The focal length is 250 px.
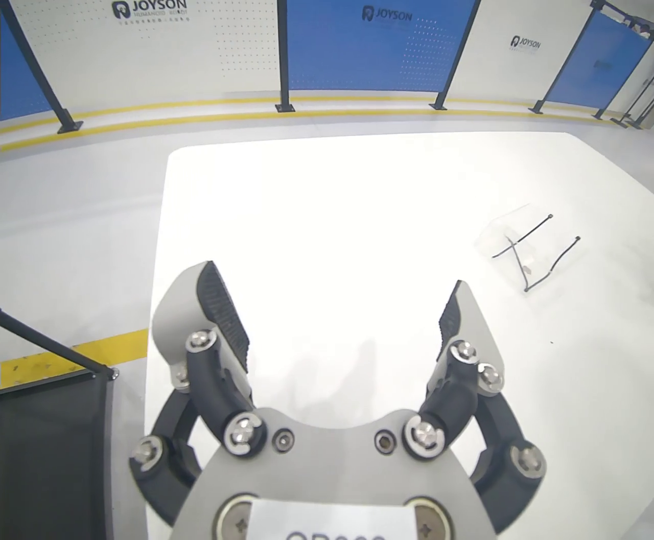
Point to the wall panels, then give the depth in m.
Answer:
(357, 45), 1.699 m

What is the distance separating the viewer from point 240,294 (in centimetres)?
22.6

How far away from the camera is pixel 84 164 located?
1331mm

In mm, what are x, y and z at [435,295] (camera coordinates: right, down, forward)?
(107, 26, 253)

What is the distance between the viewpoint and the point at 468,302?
0.344ft

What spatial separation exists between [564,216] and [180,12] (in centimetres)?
205.8

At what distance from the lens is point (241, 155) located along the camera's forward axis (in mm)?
371

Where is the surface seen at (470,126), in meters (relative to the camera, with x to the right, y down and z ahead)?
(1.237, -1.294, 2.127)

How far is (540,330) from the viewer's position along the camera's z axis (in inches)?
9.52

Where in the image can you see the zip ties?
[521,235]

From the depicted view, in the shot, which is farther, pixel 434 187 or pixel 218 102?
pixel 218 102

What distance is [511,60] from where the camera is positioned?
2077 millimetres

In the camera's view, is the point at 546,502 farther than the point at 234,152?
No

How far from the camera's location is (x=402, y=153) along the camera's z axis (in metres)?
0.434

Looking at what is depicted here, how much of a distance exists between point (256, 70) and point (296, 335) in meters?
2.069

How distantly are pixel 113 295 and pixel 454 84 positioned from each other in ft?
9.761

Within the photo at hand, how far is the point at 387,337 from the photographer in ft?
0.719

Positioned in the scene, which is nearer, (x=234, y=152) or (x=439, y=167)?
(x=234, y=152)

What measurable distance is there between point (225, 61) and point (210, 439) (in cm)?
211.4
